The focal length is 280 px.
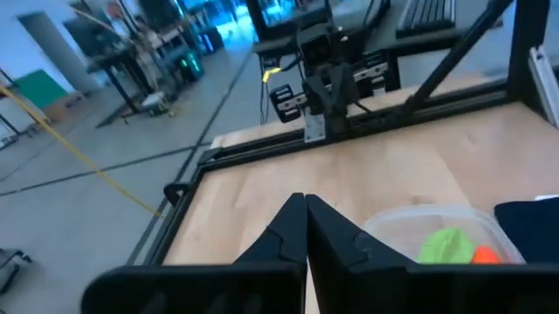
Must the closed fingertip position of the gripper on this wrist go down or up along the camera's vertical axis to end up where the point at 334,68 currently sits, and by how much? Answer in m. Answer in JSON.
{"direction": "up", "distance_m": 0.154}

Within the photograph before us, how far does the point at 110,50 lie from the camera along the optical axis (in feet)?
12.024

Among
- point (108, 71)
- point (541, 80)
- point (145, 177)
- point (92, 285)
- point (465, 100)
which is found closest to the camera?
point (92, 285)

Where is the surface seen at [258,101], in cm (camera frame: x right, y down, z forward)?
(-26.3, -63.8, 312.5)

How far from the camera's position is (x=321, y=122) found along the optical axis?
0.692 metres

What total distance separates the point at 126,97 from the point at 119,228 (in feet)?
8.287

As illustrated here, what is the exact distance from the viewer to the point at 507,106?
0.555m

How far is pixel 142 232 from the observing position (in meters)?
1.979

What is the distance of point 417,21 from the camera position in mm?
825

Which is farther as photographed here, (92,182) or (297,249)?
(92,182)

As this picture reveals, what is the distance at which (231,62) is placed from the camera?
15.712 ft

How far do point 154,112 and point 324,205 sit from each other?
425.8 cm

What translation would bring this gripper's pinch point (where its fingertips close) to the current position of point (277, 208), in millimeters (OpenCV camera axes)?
(-19, 77, 439)

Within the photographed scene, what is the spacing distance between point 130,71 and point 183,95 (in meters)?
0.767

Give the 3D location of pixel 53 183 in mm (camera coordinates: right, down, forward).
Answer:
(-2655, 282, 3254)

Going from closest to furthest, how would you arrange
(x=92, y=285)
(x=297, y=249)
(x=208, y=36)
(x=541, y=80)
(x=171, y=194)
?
(x=92, y=285), (x=297, y=249), (x=541, y=80), (x=171, y=194), (x=208, y=36)

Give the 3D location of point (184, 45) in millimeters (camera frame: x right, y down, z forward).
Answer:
(-1550, -1814, 4486)

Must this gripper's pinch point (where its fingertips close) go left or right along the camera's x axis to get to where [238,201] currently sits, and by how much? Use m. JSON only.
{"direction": "left", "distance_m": 0.104}

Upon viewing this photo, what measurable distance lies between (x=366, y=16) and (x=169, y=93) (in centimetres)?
368.2

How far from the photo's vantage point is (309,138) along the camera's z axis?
0.666 metres

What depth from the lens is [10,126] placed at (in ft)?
15.520

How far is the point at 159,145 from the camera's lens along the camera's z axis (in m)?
3.116

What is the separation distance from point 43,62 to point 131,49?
232.0 cm

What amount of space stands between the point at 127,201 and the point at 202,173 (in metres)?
2.011

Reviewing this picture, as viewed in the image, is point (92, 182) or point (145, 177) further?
point (92, 182)

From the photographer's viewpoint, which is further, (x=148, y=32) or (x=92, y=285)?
(x=148, y=32)

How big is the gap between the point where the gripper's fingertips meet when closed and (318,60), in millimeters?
368
